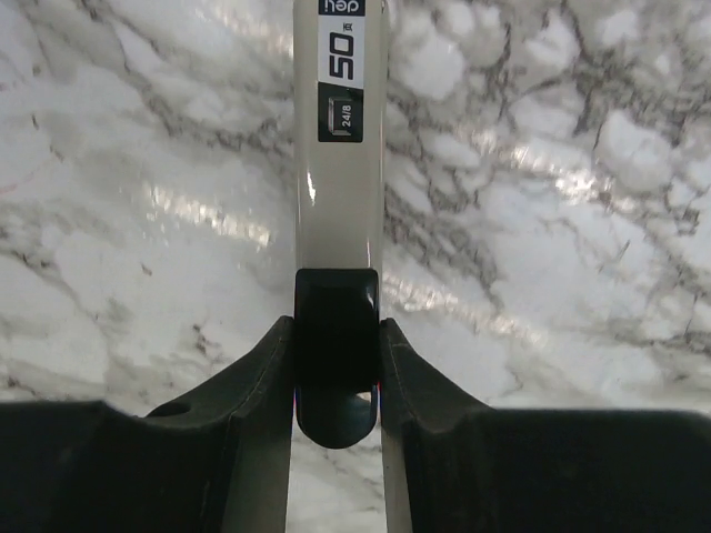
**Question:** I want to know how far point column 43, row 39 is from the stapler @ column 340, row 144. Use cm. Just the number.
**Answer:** 11.6

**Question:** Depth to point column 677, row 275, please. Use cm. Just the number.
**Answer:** 19.7

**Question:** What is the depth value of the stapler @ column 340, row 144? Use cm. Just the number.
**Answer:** 12.1

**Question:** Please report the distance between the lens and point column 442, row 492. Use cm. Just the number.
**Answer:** 4.8

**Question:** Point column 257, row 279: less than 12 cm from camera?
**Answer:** no

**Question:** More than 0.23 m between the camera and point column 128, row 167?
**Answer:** no

